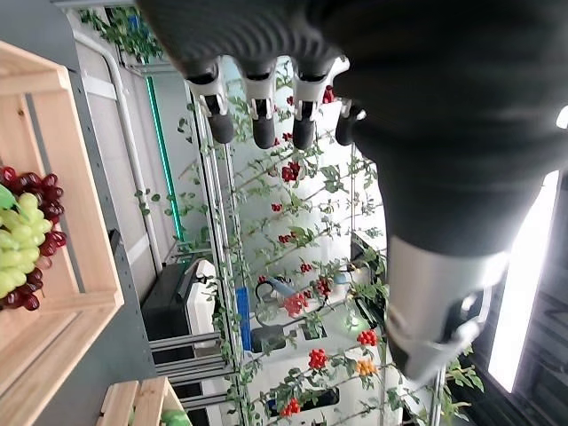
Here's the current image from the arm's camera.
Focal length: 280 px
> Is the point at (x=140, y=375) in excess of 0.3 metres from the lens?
yes
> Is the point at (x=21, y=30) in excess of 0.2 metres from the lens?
yes
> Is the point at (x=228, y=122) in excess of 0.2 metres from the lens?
no
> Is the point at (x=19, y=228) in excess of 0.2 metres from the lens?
yes
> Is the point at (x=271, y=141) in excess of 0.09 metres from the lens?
yes
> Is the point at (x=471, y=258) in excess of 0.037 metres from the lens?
yes
